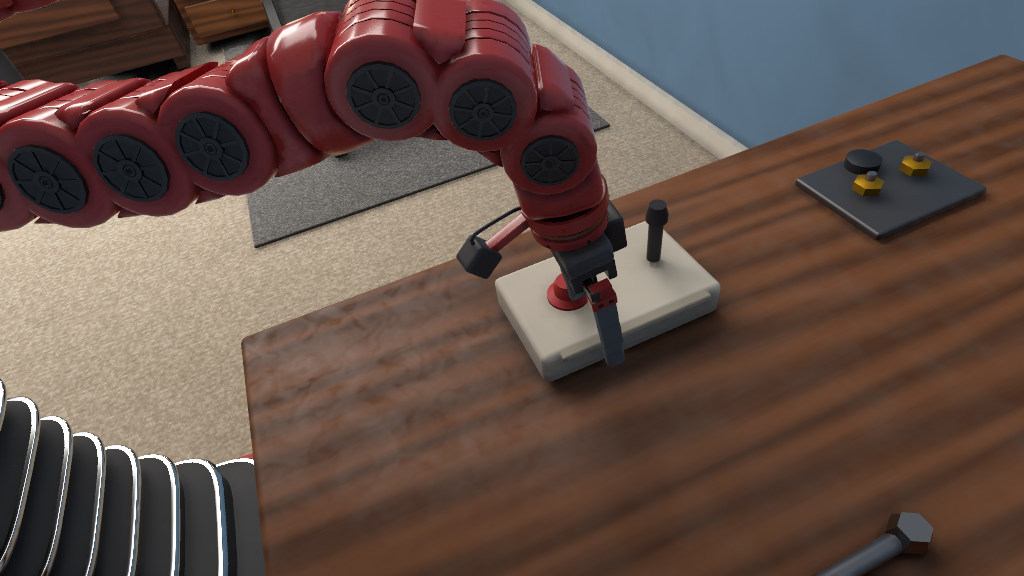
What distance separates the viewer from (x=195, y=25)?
3.335 metres

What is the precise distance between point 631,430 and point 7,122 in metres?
0.533

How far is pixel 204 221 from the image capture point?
2.270 metres

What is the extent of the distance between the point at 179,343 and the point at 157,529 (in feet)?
3.309

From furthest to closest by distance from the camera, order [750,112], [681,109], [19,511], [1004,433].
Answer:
[681,109]
[750,112]
[19,511]
[1004,433]

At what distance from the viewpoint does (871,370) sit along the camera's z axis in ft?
1.892

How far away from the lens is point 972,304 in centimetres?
61.8

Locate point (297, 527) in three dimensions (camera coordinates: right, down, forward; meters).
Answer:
(-0.200, 0.224, 0.532)

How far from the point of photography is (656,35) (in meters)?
2.296

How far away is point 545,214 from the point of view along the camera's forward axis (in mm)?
416

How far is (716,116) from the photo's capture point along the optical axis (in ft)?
6.998

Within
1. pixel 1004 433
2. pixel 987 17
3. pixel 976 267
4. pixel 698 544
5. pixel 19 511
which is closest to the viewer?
pixel 698 544

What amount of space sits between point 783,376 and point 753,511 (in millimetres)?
153

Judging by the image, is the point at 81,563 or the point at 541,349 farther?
the point at 81,563

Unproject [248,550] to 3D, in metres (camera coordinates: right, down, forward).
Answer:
(-0.475, 0.473, 1.026)

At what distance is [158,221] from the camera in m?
2.308

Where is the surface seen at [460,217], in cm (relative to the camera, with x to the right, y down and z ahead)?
(-19.0, -26.0, 209.6)

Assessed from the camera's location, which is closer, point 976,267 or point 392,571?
point 392,571

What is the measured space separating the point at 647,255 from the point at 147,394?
5.397ft

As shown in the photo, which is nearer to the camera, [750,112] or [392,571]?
[392,571]

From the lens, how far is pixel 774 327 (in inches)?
24.71

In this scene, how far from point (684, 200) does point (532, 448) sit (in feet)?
1.407

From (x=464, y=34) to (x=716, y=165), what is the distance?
0.621 m
